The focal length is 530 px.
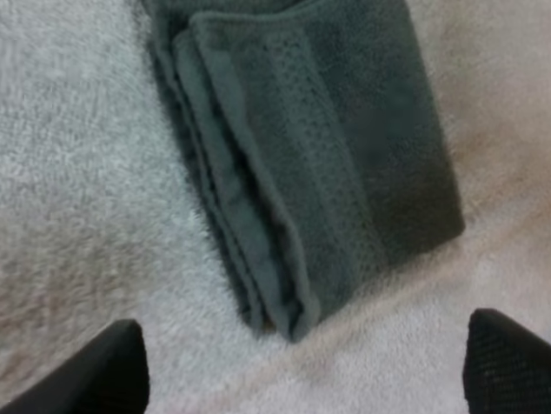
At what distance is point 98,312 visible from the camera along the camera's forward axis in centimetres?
20.5

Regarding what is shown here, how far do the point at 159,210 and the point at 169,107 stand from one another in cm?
4.5

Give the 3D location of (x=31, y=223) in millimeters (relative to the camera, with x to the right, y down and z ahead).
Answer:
(-88, 6, 195)

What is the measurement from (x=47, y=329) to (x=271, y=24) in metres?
0.156

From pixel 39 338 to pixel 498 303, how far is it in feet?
0.944

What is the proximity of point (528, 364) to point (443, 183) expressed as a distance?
0.730 ft

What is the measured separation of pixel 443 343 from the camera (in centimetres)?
32.1

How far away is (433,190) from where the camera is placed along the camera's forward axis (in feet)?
0.932

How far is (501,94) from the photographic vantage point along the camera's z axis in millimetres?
382

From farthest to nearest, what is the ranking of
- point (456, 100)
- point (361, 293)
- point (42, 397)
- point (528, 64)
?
1. point (528, 64)
2. point (456, 100)
3. point (361, 293)
4. point (42, 397)

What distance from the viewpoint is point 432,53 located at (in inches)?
13.45

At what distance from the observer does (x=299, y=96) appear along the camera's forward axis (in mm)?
244

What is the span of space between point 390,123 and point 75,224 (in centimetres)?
15.7

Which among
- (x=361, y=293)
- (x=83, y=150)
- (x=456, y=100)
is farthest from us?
(x=456, y=100)

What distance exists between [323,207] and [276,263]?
0.120 ft

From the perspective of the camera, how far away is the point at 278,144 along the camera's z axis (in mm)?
242

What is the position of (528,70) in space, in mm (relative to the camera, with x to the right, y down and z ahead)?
(195, -105, 408)

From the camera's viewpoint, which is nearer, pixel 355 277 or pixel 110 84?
pixel 110 84

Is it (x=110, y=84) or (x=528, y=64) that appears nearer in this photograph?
(x=110, y=84)

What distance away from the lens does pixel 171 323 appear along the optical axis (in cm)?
22.1

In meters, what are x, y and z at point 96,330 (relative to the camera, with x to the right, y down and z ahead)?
(-0.068, 0.047, 0.204)

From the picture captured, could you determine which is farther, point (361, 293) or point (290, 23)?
point (361, 293)

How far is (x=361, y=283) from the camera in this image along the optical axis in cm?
25.9
